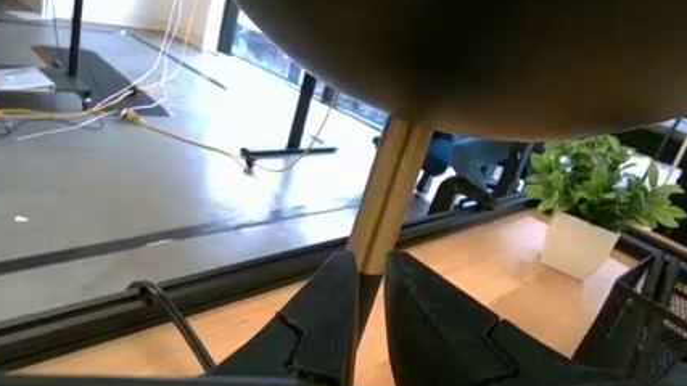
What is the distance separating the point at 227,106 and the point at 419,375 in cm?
393.7

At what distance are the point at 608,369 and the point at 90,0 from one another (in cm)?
502.4

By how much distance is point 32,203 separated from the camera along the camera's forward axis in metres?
2.01

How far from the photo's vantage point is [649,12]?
77 mm

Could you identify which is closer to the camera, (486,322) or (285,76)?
(486,322)

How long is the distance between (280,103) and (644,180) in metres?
3.94

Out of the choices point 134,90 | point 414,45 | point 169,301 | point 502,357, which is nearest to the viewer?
point 502,357

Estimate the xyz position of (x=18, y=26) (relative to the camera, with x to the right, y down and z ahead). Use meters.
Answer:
(-2.498, -1.279, 3.831)

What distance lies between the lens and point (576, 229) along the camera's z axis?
1.934ft

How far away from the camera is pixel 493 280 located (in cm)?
54.3

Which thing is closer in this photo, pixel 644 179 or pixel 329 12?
pixel 329 12

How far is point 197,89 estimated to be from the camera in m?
4.03

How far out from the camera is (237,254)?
2.13 metres

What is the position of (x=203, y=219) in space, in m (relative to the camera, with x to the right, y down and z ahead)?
(-0.628, 0.118, 2.306)

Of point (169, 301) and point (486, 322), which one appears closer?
point (486, 322)

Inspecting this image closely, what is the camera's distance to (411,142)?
0.15m

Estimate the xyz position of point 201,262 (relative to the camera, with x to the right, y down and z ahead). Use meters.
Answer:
(-0.548, 0.270, 1.990)

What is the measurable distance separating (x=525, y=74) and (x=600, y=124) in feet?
0.08

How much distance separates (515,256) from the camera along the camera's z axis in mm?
617

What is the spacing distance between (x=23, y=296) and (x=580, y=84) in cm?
181.2

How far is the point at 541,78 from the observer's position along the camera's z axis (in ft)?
0.30

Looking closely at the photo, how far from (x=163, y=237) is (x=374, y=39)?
2.12m

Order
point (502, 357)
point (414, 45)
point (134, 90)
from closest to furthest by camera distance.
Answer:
1. point (502, 357)
2. point (414, 45)
3. point (134, 90)
